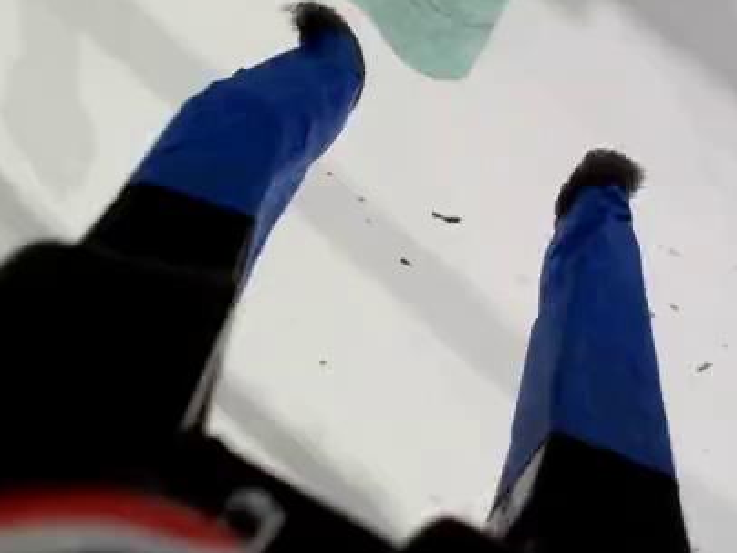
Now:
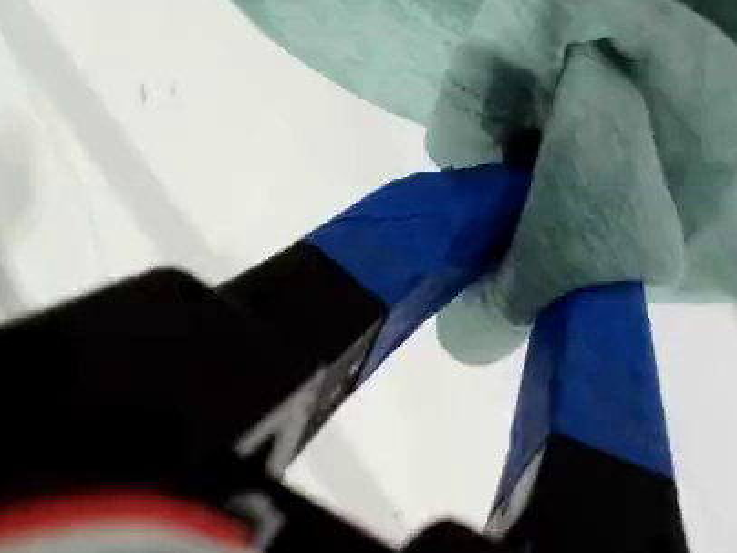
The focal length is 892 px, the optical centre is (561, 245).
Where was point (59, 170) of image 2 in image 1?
out of view
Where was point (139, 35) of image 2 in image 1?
out of view
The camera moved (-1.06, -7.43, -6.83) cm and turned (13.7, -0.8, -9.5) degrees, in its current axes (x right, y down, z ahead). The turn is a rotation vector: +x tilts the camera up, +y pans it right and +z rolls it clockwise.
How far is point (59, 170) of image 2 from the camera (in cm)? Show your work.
In image 1: out of view, so can't triangulate
Estimated depth ≈ 44.2 cm
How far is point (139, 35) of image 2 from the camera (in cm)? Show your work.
In image 1: out of view, so can't triangulate
Estimated depth ≈ 37.1 cm
